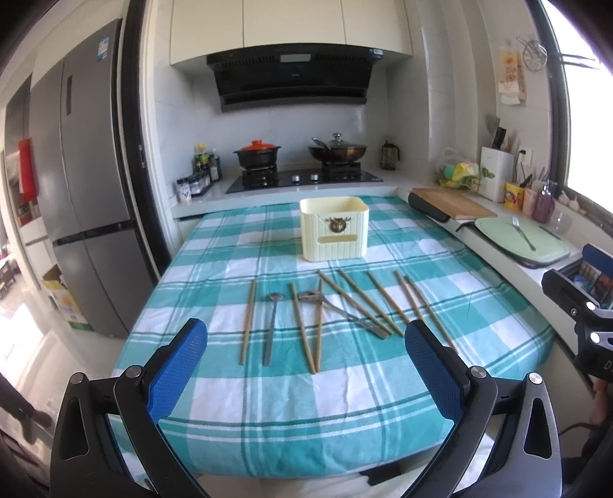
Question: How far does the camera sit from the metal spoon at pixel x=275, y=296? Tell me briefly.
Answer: Roughly 461 millimetres.

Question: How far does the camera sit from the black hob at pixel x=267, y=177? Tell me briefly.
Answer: Roughly 1166 millimetres.

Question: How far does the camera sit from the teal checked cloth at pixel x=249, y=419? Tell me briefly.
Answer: Roughly 244 millimetres.

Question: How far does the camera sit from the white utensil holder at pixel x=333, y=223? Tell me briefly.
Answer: Roughly 533 millimetres.

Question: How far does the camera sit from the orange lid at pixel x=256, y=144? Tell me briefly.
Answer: Roughly 1106 millimetres.

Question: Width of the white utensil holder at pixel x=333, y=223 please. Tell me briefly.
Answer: I'd put it at 156 millimetres.

